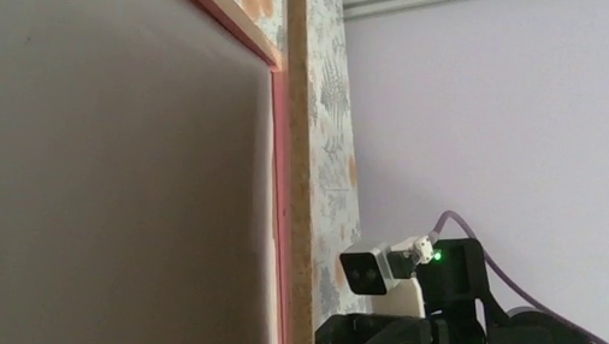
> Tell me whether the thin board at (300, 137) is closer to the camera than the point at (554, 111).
Yep
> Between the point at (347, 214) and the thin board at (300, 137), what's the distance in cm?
59.7
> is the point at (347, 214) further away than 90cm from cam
Nope
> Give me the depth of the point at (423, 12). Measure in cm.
79.9
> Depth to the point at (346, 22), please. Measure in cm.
82.9
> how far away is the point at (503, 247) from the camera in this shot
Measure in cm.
74.7
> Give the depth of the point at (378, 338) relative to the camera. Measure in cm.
39.2
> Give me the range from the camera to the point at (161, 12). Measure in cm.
27.6
